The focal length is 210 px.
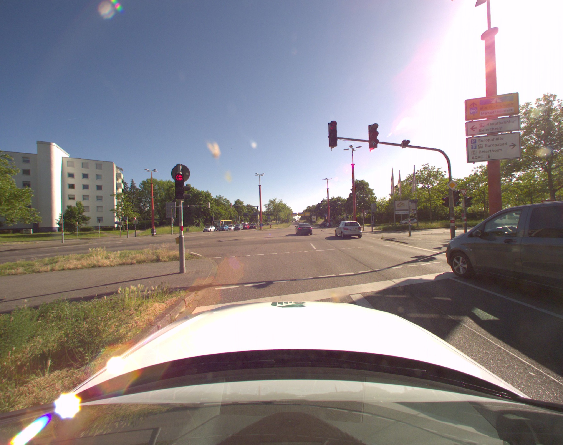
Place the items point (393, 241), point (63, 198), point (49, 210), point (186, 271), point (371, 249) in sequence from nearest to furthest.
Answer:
point (186, 271) → point (371, 249) → point (393, 241) → point (49, 210) → point (63, 198)

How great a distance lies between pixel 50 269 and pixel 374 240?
60.4ft

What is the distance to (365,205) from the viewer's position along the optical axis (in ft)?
214

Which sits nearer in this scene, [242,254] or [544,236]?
[544,236]

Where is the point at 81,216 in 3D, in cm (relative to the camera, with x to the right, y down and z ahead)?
(-4300, -110, 4440)

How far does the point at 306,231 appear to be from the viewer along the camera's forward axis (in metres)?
24.1

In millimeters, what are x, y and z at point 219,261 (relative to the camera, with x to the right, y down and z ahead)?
(-2817, 1702, 8980)

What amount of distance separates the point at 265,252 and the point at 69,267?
7936 mm

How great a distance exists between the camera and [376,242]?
585 inches

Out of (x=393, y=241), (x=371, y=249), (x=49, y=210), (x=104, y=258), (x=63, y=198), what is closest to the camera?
(x=104, y=258)

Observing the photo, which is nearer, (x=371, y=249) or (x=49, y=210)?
(x=371, y=249)

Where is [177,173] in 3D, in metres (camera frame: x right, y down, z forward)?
(-3.59, -1.58, 6.99)

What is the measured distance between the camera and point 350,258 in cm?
892

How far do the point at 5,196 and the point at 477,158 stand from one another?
2286 inches

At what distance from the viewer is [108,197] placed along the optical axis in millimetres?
56358

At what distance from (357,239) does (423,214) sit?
6576cm

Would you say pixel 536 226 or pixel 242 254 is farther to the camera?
pixel 242 254

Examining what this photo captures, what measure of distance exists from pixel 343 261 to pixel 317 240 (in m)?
8.93

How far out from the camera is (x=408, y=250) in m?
10.9

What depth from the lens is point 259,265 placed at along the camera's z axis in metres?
7.87

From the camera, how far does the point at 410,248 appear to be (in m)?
12.0

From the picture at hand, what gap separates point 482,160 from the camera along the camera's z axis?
31.5ft

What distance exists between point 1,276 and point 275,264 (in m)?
9.45
